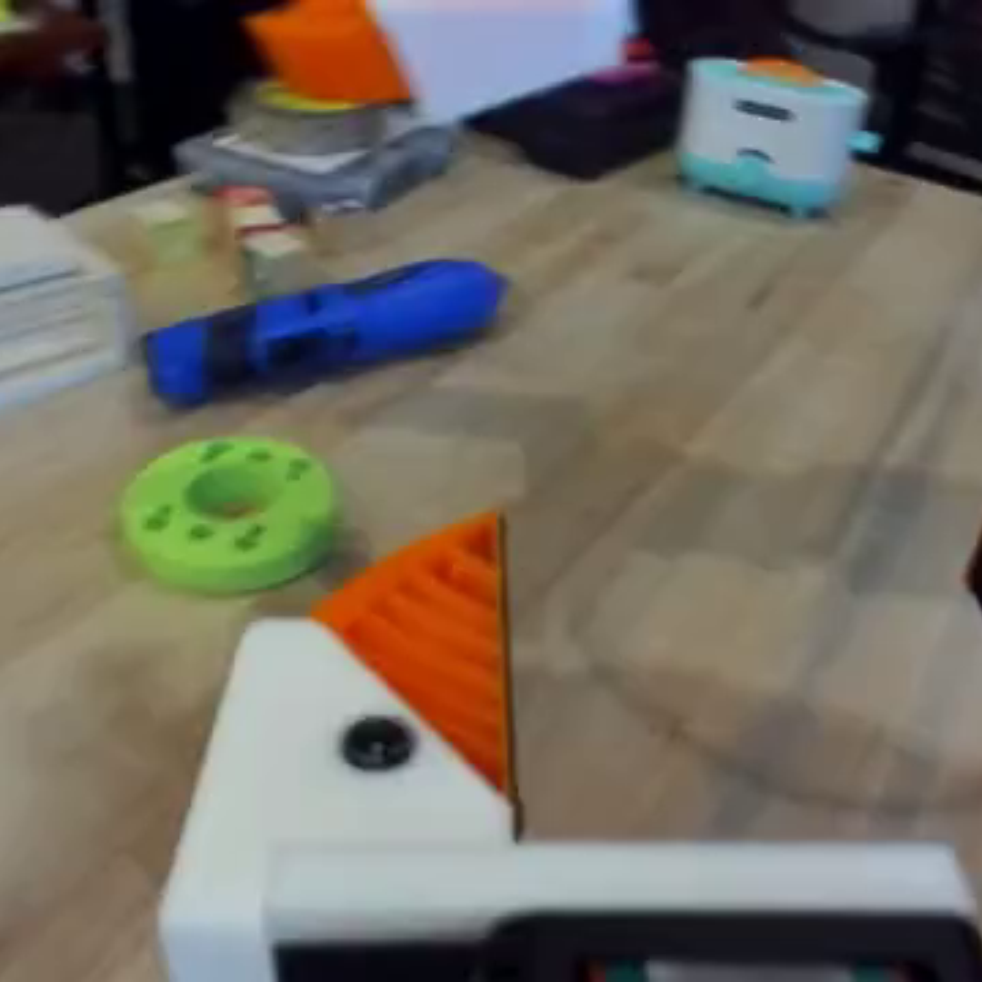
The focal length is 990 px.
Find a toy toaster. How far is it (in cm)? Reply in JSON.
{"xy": [773, 135], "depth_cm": 75.4}
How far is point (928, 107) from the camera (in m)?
1.65
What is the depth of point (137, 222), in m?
0.62
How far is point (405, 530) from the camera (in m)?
0.44
